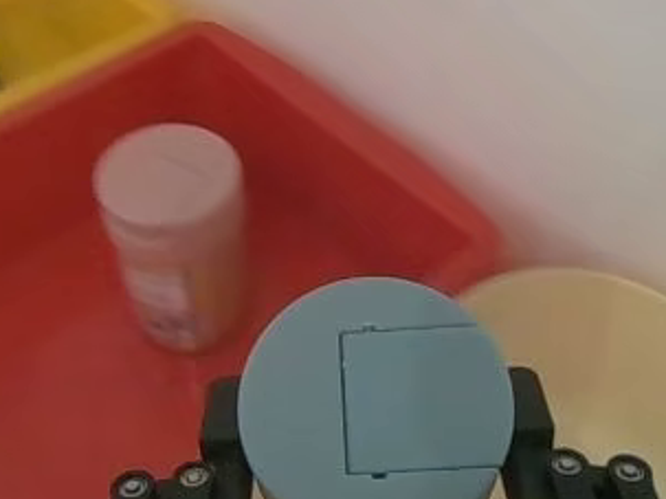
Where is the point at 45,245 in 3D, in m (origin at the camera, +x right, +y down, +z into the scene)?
(-0.120, -0.002, 0.362)

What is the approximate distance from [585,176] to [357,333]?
15.8cm

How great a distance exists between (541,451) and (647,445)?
16.1 centimetres

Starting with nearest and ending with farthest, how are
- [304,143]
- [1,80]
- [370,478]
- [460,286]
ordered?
[370,478]
[460,286]
[304,143]
[1,80]

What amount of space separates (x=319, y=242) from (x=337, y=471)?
0.217m

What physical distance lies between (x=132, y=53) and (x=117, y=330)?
11.4cm

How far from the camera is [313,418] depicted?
0.152m

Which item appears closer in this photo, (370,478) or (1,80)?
(370,478)

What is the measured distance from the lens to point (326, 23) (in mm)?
342

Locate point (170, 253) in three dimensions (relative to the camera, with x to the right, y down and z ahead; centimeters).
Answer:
(-5.5, 0.1, 29.5)

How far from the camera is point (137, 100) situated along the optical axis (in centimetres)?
36.6

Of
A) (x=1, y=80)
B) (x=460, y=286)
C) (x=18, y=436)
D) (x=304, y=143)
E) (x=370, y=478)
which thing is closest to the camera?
(x=370, y=478)

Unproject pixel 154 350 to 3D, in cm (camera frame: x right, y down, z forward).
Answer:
(-6.8, 3.9, 33.3)

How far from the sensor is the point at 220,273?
31.5cm

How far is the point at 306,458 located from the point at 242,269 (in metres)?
0.185

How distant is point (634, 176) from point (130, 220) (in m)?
0.163

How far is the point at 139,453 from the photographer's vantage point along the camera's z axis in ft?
1.014

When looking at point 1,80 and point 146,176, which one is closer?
point 146,176

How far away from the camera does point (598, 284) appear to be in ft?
0.905

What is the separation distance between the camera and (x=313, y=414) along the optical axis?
0.500 ft

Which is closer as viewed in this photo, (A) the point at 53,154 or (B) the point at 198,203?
(B) the point at 198,203

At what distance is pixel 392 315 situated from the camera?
160 millimetres

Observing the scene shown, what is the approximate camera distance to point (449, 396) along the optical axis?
0.153 m
